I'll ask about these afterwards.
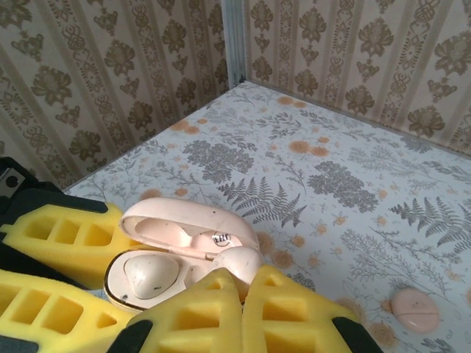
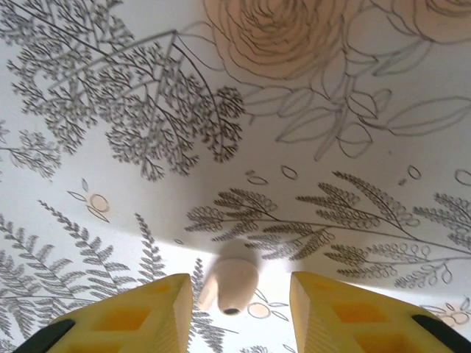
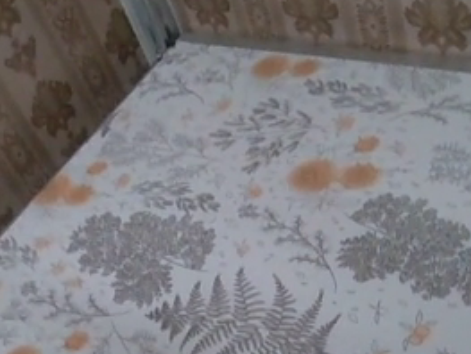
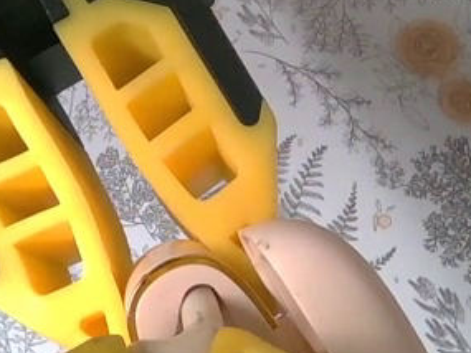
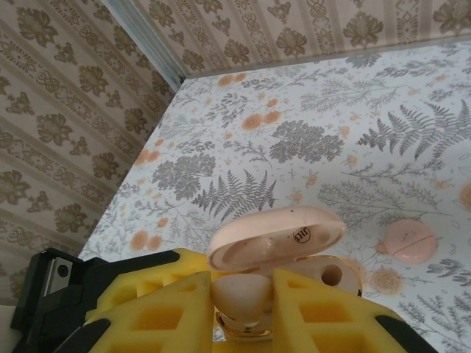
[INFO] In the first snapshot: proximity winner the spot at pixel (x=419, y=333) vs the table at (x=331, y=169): the spot at pixel (x=419, y=333)
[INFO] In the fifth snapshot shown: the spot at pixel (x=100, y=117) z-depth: 0.67m
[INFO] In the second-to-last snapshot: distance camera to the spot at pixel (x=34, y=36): 0.13m
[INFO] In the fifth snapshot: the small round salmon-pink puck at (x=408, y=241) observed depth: 0.31m
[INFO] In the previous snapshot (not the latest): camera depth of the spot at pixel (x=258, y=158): 0.11m
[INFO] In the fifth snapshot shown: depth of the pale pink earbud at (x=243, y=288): 0.08m
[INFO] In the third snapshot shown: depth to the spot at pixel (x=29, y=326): 0.60m
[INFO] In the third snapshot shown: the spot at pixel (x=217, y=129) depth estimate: 0.73m
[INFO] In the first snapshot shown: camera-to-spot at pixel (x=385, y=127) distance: 0.63m
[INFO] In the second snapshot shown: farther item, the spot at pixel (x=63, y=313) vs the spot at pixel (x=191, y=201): the spot at pixel (x=63, y=313)
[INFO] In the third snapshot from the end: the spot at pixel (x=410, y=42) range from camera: 0.75m
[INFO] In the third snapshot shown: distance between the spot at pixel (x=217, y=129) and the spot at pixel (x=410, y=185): 0.21m
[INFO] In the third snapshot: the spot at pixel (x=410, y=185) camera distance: 0.60m
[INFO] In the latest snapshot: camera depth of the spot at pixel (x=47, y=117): 0.58m
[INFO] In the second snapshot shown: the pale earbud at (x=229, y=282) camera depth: 0.10m
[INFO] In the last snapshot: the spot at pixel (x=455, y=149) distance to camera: 0.36m
